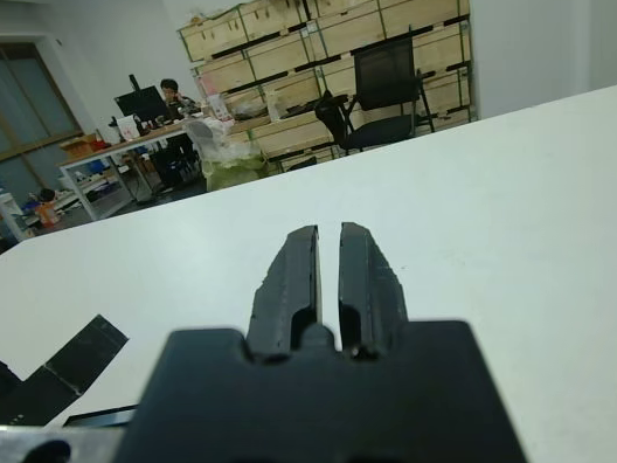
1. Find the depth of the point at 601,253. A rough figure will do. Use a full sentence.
Relative to the camera, the point at 601,253 sits at a depth of 0.2 metres.
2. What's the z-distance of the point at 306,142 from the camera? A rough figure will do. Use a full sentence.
The point at 306,142 has a depth from the camera of 2.4 metres.
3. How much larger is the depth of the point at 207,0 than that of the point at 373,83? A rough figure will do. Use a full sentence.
How much farther the point at 207,0 is than the point at 373,83 from the camera: 0.4 metres.
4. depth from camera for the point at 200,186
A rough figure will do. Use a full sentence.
The point at 200,186 lies at roughly 3.4 metres from the camera.
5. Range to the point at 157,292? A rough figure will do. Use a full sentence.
The point at 157,292 has a depth from the camera of 0.4 metres.
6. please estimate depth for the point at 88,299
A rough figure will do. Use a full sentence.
Looking through the camera, the point at 88,299 is about 0.4 metres away.
